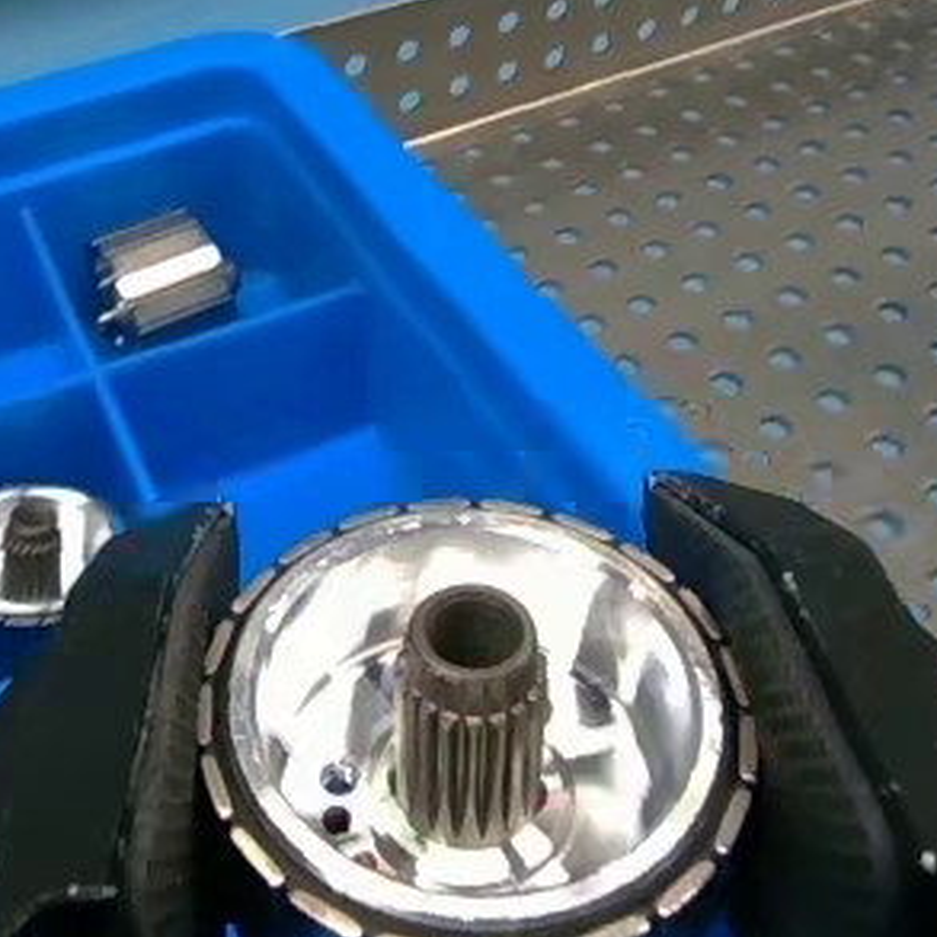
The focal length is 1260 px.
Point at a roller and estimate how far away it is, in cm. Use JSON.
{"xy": [471, 781], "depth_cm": 7.7}
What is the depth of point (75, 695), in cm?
7.4
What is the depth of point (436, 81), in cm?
32.8
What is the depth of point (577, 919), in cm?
7.1
